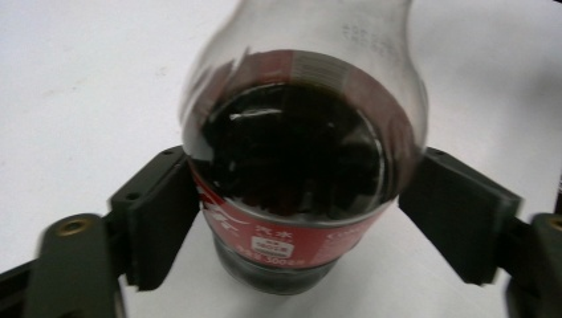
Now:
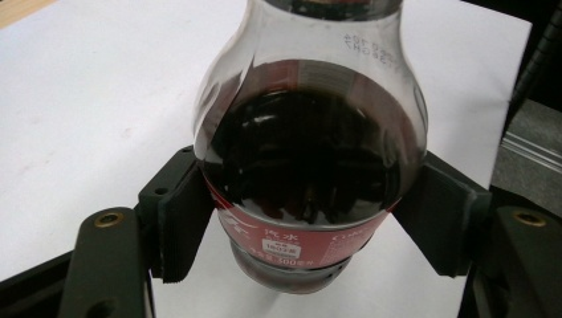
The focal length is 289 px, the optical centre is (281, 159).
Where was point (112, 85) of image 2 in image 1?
[150, 27]
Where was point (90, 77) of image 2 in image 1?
[129, 17]
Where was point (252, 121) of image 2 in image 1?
moved
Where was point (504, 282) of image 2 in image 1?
on the gripper
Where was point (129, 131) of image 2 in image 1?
[164, 71]
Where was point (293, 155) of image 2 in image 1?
moved
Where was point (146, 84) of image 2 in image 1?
[187, 29]
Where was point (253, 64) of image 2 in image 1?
moved
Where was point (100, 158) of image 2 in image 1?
[130, 92]
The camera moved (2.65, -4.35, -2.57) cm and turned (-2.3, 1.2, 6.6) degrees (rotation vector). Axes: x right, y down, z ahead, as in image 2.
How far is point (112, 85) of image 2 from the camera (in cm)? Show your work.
Same point in image 1: (150, 27)
Lens distortion: small
Corrected for the turn = (150, 27) rotated by (2.3, -1.2, -6.6) degrees = (125, 28)
Disparity in y = 28 − 85 = -57 px
Pixels from centre = 28 − 159 = -131 px
Depth = (focal length × move down − pixels from centre × move ahead) ÷ disparity = (289 × (-4.35) − (-131) × (-2.57)) ÷ (-57) = (-1257.15 − 336.67) ÷ (-57) = -1593.82 ÷ (-57) = 28.0 cm
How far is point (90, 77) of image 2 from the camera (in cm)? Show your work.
Same point in image 1: (129, 17)
Lens distortion: small
Corrected for the turn = (129, 17) rotated by (2.3, -1.2, -6.6) degrees = (102, 20)
Disparity in y = 20 − 77 = -57 px
Pixels from centre = 20 − 159 = -139 px
Depth = (focal length × move down − pixels from centre × move ahead) ÷ disparity = (289 × (-4.35) − (-139) × (-2.57)) ÷ (-57) = (-1257.15 − 357.23) ÷ (-57) = -1614.38 ÷ (-57) = 28.3 cm
